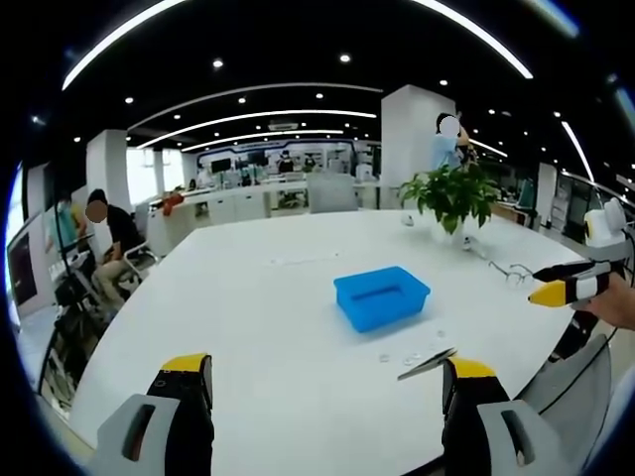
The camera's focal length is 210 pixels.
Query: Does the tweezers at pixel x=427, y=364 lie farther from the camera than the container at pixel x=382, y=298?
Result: Nope.
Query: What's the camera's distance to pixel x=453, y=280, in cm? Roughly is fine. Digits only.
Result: 50
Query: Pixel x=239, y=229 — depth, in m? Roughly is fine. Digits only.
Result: 0.95
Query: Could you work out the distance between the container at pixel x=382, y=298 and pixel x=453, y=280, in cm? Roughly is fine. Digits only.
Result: 24
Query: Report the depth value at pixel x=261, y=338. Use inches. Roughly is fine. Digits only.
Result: 14
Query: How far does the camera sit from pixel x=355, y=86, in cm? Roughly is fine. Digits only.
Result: 275
